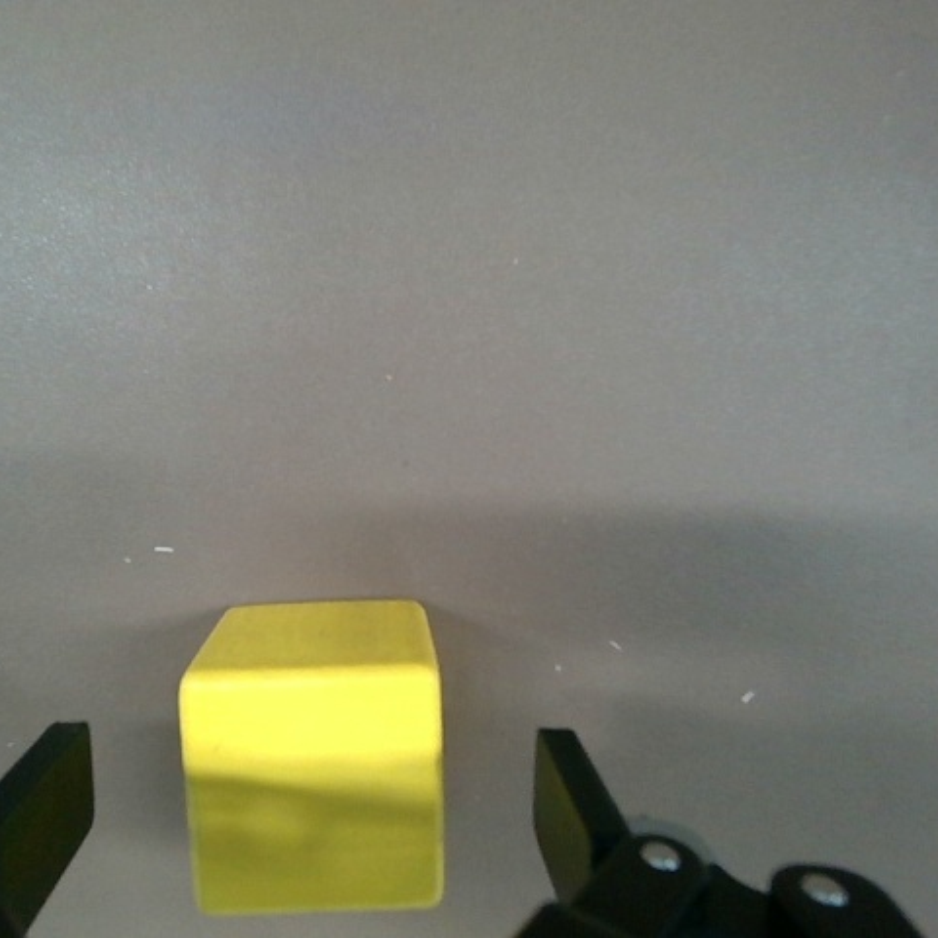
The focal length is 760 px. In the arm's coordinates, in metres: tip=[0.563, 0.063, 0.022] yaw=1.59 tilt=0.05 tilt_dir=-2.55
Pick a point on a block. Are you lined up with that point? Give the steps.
Block: pixel (313, 778)
Spot straight below the gripper: (320, 747)
Error right in the image ≈ 0.000 m
Error up in the image ≈ 0.002 m
Image right, in the arm's axes = (cos(yaw), sin(yaw)) = (cos(1.59), sin(1.59)) = (-0.019, 1.000)
Image up, in the arm's axes = (-sin(yaw), cos(yaw)) = (-1.000, -0.019)
Move = error right × image right + error up × image up = 0.000 × (-0.019, 1.000) + 0.002 × (-1.000, -0.019) = (-0.002, 0.000) m
Goal = tip + move = (0.563, 0.063) + (-0.002, 0.000) = (0.561, 0.063) m
Length of the move = √((-0.002)² + 0.000²) = 0.002 m
Lined up (within 0.02 m)? 0.002 < 0.02, so yes
